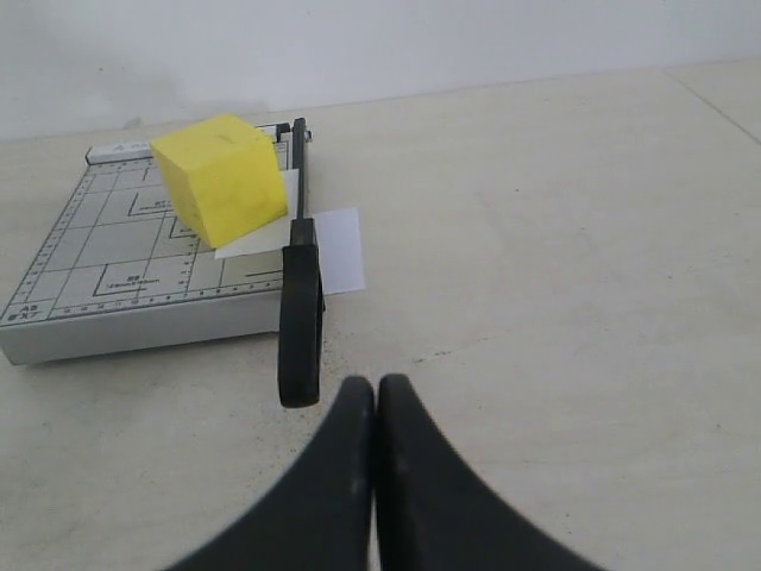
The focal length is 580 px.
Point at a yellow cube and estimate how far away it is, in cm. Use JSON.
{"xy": [218, 165], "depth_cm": 37.0}
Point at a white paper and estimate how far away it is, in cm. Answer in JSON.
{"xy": [341, 268], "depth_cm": 42.9}
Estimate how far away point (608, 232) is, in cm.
43.5
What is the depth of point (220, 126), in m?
0.406
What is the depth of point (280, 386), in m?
0.263
